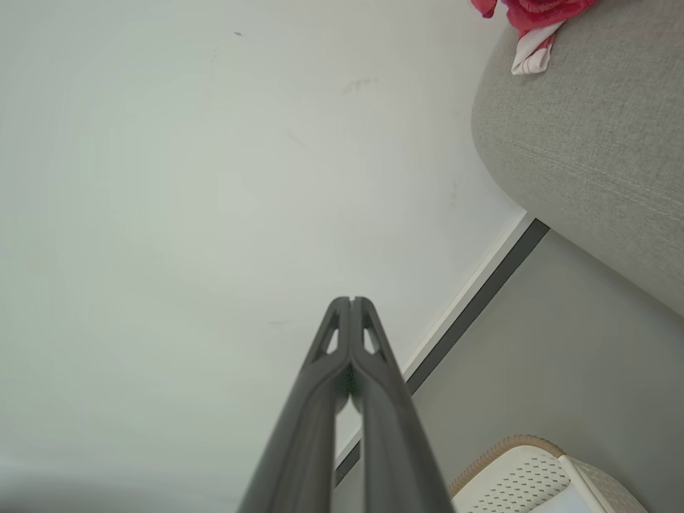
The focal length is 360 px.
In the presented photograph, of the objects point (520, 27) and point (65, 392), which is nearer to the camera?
point (520, 27)

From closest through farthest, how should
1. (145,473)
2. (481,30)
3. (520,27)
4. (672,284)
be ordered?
1. (672,284)
2. (520,27)
3. (481,30)
4. (145,473)

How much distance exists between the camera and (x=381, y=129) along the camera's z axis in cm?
53.6

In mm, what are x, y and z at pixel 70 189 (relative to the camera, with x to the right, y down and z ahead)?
(-405, -99, 538)

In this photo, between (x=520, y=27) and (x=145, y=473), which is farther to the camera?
(x=145, y=473)

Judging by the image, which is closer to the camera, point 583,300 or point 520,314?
point 583,300

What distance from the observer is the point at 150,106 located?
500 mm

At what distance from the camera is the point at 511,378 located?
1.948 feet

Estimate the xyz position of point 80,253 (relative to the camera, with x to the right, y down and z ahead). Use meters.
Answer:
(-0.427, -0.005, 0.581)

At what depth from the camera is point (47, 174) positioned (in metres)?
0.53

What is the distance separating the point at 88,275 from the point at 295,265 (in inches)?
13.67

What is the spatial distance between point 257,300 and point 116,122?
34.1 cm

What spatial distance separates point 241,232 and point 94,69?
281 mm

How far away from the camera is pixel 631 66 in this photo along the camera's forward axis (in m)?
0.20

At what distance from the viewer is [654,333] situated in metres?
0.42

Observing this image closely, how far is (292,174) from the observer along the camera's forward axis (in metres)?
0.56

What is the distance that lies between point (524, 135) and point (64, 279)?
70.6cm

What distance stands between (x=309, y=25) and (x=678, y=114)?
0.43 meters

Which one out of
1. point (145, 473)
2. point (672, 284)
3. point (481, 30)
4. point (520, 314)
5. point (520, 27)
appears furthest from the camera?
point (145, 473)

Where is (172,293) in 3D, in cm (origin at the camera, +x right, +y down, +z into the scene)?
(-30.0, 6.6, 62.7)

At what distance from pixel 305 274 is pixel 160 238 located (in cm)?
24.3

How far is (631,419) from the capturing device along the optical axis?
15.92 inches

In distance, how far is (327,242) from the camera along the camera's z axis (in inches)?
24.00
